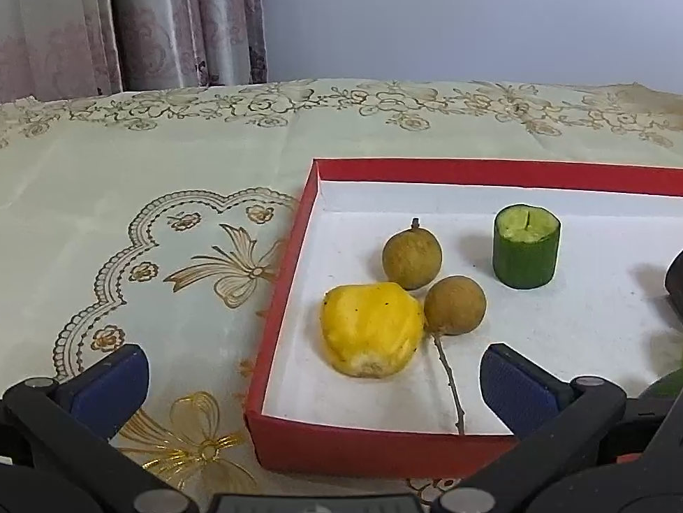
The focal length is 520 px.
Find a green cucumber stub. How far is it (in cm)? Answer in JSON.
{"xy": [527, 233], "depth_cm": 23.6}
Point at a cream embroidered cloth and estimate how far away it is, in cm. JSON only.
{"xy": [31, 236], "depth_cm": 31.7}
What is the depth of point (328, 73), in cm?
123.7
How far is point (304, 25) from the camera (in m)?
1.201
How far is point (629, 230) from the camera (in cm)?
28.7
